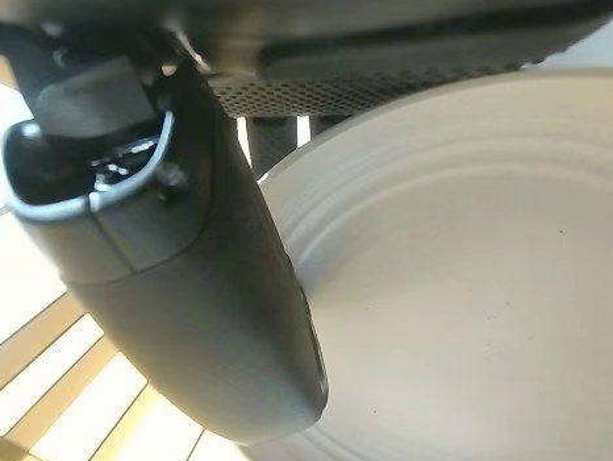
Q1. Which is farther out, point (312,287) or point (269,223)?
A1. point (312,287)

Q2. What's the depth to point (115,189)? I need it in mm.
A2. 50

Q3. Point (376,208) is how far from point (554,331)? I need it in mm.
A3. 78

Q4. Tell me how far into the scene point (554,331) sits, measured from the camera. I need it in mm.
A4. 132

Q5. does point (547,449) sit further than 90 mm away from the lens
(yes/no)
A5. yes

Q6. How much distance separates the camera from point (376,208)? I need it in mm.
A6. 107

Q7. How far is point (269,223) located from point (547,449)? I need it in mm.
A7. 158

